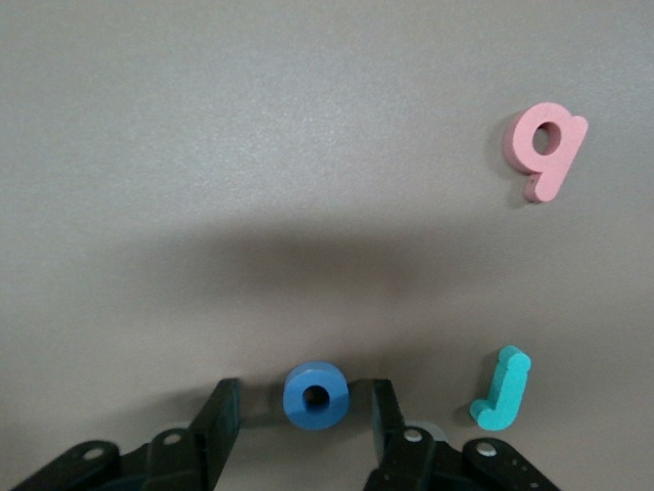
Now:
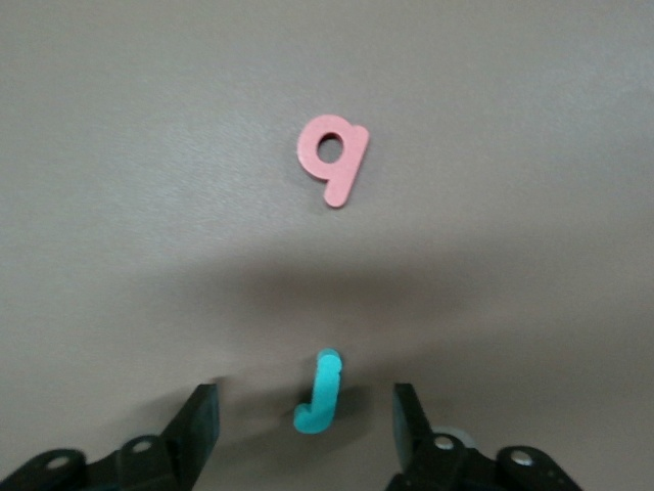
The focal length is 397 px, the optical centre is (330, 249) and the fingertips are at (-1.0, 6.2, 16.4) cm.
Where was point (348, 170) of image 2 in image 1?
[562, 163]
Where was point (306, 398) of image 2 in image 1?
[483, 394]
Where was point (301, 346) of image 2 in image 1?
[483, 342]
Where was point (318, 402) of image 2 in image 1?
[504, 400]
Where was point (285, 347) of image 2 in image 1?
[468, 342]
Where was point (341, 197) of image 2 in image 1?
[553, 192]
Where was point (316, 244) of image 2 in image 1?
[511, 240]
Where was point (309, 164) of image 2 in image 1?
[522, 153]
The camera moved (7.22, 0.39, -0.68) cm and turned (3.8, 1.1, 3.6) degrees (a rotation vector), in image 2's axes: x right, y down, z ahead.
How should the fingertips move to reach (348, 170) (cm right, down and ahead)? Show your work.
In image 1: (562, 163)
Lens distortion: small
Without the rotation = (562, 163) rotated by (-3.8, -1.1, -3.6) degrees = (544, 177)
Parallax in x = 544 - 348 = 196 px
Pixels from centre = 544 - 330 = 214 px
Depth = (focal length * move right - pixels from centre * move ahead) / parallax = (397 * 7.22 - 214 * (-0.68)) / 196 = (2866.34 - (-145.52)) / 196 = 3011.86 / 196 = 15.4 cm
Right of the camera = (x - centre x) * depth / focal length = (348 - 330) * 15.4 / 397 = 0.7 cm
Down from the camera = (y - centre y) * depth / focal length = (170 - 249) * 15.4 / 397 = -3.1 cm
From the fingertips = (right, down, depth) - fingertips = (0.7, -3.1, 15.4) - (-1.0, 6.2, 16.4) = (1.7, -9.3, -1.0) cm
Between the fingers? no
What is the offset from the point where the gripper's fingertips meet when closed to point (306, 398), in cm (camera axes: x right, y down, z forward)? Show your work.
In image 1: (483, 394)
Lens distortion: small
Without the rotation = (483, 394) rotated by (-3.8, -1.1, -3.6) degrees = (488, 413)
Parallax in x = 488 - 306 = 182 px
Pixels from centre = 488 - 330 = 158 px
Depth = (focal length * move right - pixels from centre * move ahead) / parallax = (397 * 7.22 - 158 * (-0.68)) / 182 = (2866.34 - (-107.44)) / 182 = 2973.78 / 182 = 16.3 cm
Right of the camera = (x - centre x) * depth / focal length = (306 - 330) * 16.3 / 397 = -1.0 cm
Down from the camera = (y - centre y) * depth / focal length = (398 - 249) * 16.3 / 397 = 6.1 cm
From the fingertips = (right, down, depth) - fingertips = (-1.0, 6.1, 16.3) - (-1.0, 6.2, 16.4) = (0.0, -0.1, -0.1) cm
Between the fingers? yes
